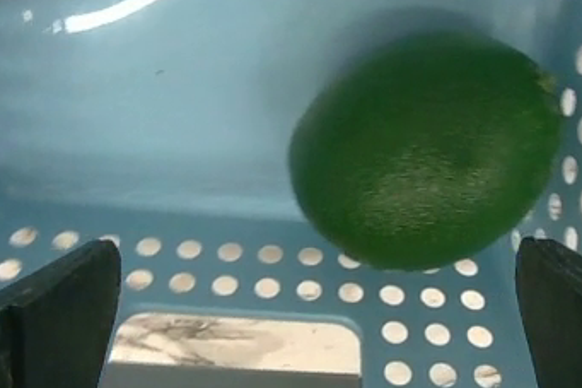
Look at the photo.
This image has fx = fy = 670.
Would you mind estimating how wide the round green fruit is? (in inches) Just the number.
3.1

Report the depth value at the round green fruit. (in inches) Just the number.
7.2

